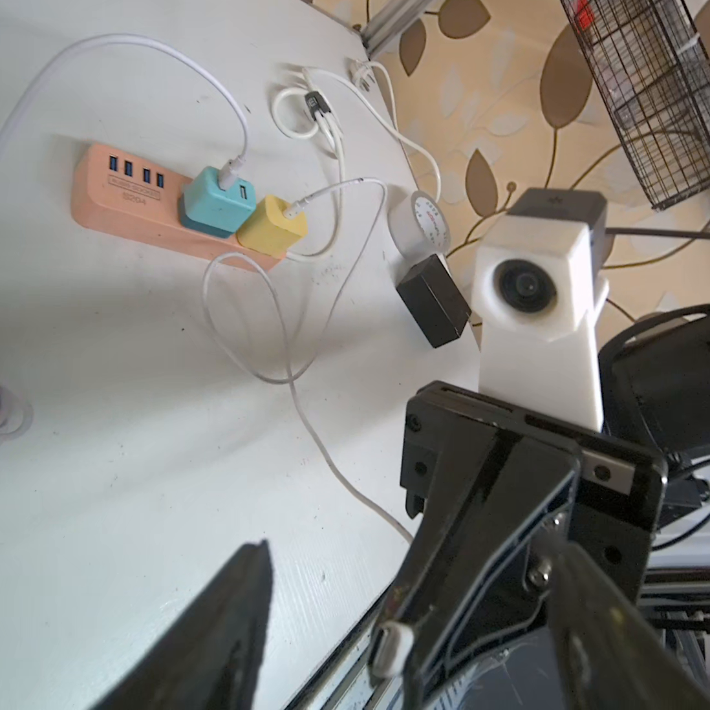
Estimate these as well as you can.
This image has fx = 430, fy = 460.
In the gripper's forward direction, the gap from the tips to the peach strip near (128,204) measures 24.5 cm.
In the gripper frame, the vertical correction needed to align with the teal charger near (215,204) is 1.6 cm up.
For the fingertips to be even with the yellow charger near (271,233), the arm must advance 28.8 cm.
In the pointing direction, the distance still to close between the jaws and the teal charger near (215,204) is 25.6 cm.
The lateral correction needed for the peach strip near (128,204) is to the left.
